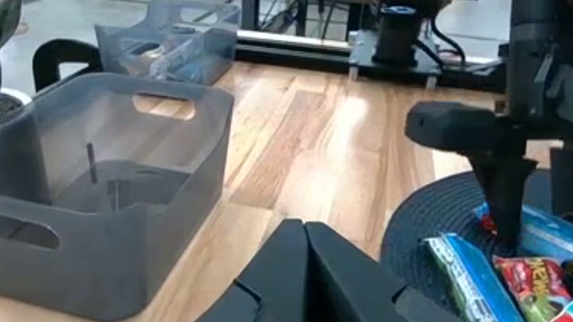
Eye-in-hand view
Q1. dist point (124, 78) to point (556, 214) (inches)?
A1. Approximately 14.2in.

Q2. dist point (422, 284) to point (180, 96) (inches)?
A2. Approximately 9.4in.

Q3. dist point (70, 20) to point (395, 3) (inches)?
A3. Approximately 146.0in.

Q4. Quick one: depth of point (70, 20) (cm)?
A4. 378.8cm or so.

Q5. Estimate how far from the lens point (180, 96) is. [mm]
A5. The depth is 419mm.

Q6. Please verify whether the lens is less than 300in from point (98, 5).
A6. Yes.

